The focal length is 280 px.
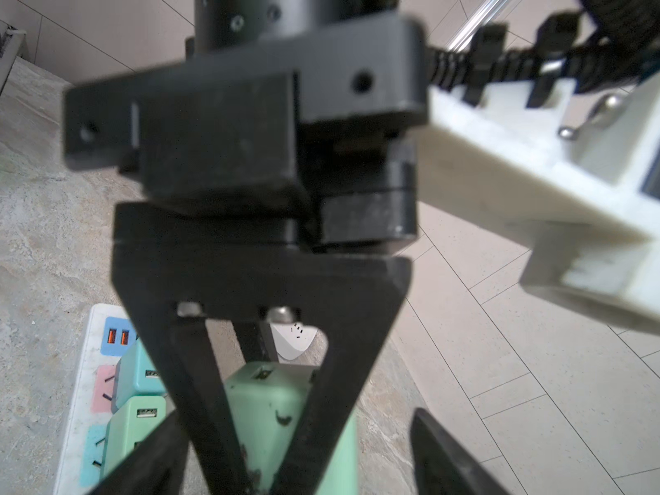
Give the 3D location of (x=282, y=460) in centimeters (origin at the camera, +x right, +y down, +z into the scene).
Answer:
(-1.2, 5.0, 6.5)

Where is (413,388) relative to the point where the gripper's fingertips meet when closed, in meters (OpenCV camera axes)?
(0.190, 0.232, 0.525)

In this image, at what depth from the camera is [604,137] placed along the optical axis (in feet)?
0.278

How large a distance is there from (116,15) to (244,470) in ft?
2.149

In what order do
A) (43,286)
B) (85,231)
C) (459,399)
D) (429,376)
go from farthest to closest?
(429,376) → (459,399) → (85,231) → (43,286)

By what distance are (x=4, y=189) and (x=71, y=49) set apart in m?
0.337

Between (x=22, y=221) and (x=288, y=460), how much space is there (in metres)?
0.356

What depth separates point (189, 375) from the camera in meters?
0.061

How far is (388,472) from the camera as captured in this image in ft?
1.323

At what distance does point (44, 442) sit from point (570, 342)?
0.729 m

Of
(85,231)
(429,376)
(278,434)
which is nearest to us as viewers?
(278,434)

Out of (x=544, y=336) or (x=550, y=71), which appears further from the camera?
(x=544, y=336)

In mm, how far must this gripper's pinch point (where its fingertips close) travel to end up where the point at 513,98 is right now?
118

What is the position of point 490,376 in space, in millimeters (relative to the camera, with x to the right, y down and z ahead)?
(317, 246, 595)

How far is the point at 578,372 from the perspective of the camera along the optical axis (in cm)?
53.0

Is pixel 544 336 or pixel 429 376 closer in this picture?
pixel 544 336

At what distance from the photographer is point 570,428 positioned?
517mm

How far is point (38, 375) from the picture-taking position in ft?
0.602

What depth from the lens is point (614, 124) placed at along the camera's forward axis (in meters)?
0.084

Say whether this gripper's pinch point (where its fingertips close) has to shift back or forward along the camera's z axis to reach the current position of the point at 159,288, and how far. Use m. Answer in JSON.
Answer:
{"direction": "back", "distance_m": 0.034}

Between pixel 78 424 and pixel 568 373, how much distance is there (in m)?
0.700

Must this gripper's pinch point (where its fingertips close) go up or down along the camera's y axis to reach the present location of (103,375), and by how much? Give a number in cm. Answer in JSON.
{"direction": "down", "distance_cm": 3.8}

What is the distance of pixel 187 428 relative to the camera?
0.209ft

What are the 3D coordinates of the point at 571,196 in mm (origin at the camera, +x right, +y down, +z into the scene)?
(53, -10, 72)

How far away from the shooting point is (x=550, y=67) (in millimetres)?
90

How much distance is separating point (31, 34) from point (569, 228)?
2.324ft

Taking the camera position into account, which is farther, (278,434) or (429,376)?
(429,376)
